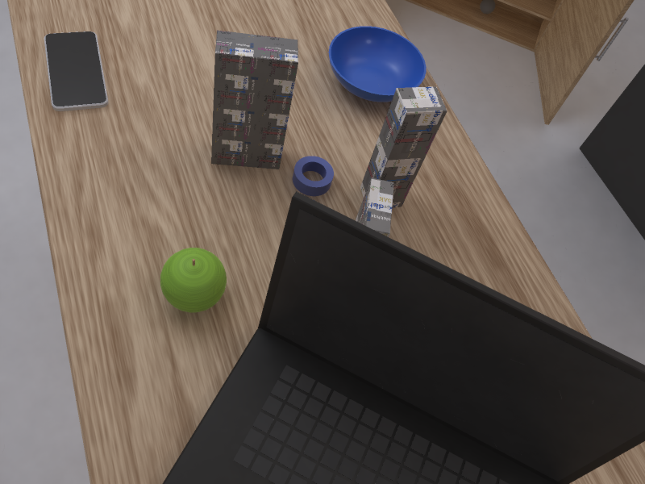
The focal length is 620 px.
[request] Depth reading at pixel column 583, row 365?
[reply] about 494 mm
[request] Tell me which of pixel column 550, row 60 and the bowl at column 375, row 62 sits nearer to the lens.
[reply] the bowl at column 375, row 62
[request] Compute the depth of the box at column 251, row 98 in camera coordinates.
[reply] about 702 mm
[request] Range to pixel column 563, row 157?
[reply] about 2018 mm
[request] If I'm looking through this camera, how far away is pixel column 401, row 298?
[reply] about 534 mm
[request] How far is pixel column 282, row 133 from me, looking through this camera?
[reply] about 753 mm
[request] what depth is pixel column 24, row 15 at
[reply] about 882 mm
